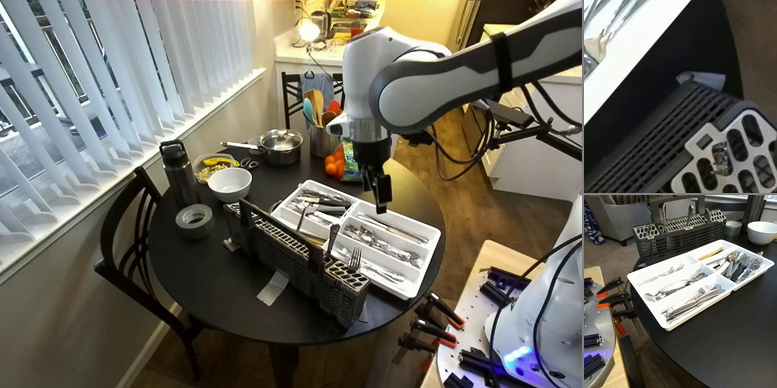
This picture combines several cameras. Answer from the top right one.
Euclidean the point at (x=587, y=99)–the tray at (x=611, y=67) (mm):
40
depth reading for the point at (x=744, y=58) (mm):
1306
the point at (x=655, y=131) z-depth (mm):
409
